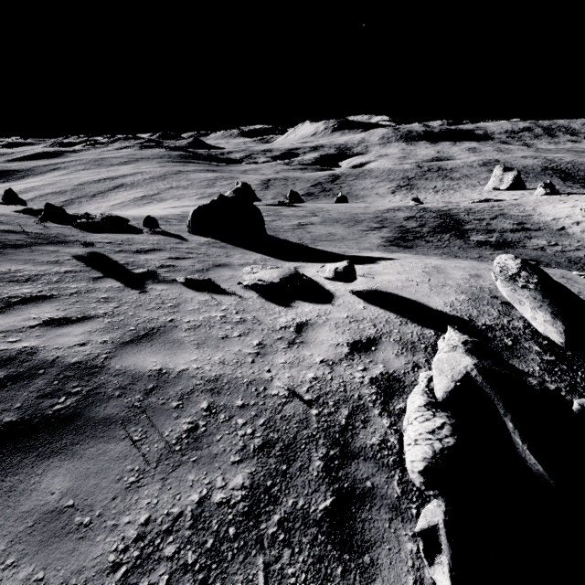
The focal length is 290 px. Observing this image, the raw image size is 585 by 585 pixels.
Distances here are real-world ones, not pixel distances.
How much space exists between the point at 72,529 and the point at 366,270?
758 centimetres

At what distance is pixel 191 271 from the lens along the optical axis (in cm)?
708

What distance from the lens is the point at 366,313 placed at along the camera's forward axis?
17.4 ft

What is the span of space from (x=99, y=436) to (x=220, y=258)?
6550mm

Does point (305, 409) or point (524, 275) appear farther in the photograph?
point (524, 275)

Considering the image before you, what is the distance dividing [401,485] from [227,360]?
2.25 m

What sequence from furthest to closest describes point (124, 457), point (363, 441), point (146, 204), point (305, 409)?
point (146, 204), point (305, 409), point (363, 441), point (124, 457)

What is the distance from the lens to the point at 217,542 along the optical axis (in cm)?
198

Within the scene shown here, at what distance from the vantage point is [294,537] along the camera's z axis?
204 centimetres

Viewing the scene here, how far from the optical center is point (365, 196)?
62.6 metres

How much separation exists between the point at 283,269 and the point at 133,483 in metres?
5.22

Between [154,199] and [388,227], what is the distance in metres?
61.2

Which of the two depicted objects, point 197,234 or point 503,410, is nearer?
point 503,410

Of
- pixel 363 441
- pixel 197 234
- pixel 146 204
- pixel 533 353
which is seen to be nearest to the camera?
pixel 363 441

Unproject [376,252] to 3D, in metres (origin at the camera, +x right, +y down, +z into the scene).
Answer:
(3.52, -1.67, 12.30)

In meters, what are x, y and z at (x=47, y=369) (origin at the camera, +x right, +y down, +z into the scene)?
(-2.59, 0.81, 3.09)

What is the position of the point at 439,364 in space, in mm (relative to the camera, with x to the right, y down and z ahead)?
(1436, 702, 2863)

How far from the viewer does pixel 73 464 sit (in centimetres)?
232

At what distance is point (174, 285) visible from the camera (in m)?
5.94

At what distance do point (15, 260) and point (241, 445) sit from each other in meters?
6.51

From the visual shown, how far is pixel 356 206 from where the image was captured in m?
27.2

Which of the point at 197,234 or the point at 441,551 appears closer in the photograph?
the point at 441,551

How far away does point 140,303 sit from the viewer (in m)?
4.91
